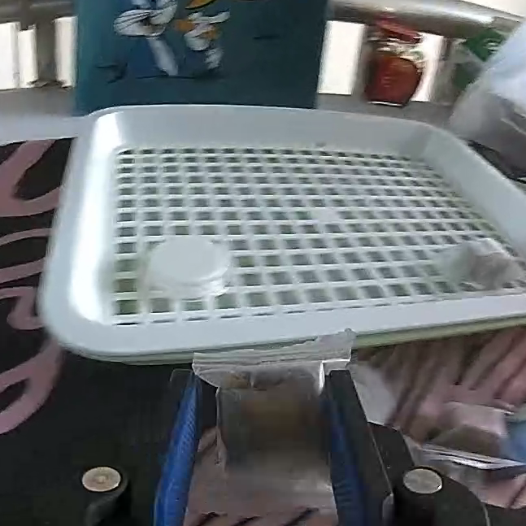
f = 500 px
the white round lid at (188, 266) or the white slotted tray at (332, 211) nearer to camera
the white round lid
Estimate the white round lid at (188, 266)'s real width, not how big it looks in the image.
approx. 39 millimeters
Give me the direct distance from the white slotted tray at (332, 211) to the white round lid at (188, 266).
approx. 123 millimeters
